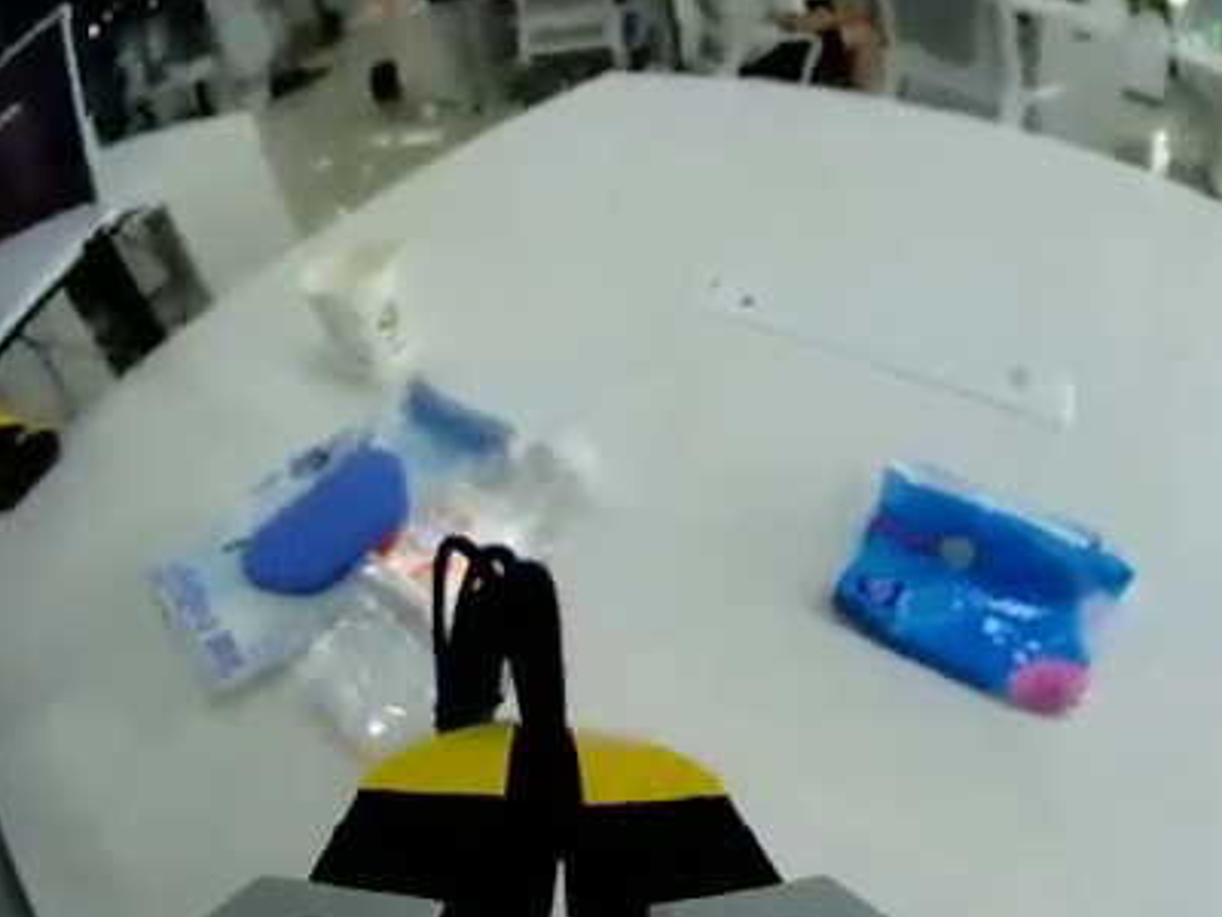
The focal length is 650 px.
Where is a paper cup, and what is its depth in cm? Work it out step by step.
Position in the image: (355, 282)
Edges: (320, 319), (402, 306)
Size in the image = √((402 − 320)² + (319 − 306)²) = 83 px
Physical size ≈ 5.6 cm
Depth = focal length × physical size ÷ size in the image = 650 × 5.6 ÷ 83 = 43.9 cm
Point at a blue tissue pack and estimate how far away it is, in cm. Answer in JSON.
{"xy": [994, 594], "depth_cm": 22.1}
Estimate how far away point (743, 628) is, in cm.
26.1
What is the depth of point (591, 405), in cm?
38.1
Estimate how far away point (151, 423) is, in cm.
48.4
